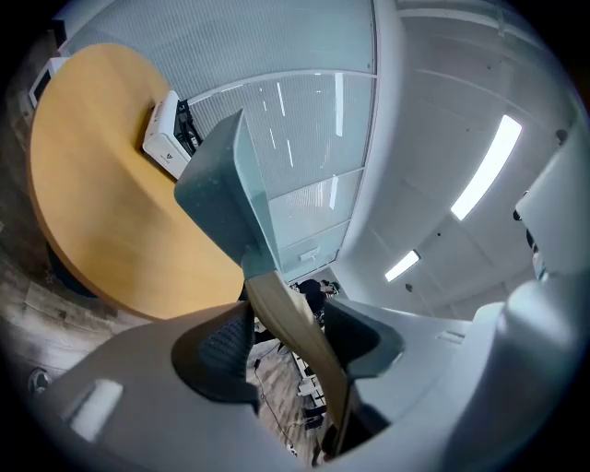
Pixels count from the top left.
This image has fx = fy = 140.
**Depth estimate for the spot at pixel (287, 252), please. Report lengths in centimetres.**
About 243.6 cm from the camera.

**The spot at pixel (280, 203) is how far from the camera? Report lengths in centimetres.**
154.3 cm.

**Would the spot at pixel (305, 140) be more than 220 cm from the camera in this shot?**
No

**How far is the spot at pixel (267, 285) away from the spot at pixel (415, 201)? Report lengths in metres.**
2.806 m

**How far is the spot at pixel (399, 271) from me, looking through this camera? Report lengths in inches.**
I'd estimate 87.8 in.

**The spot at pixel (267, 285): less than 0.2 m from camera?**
Yes

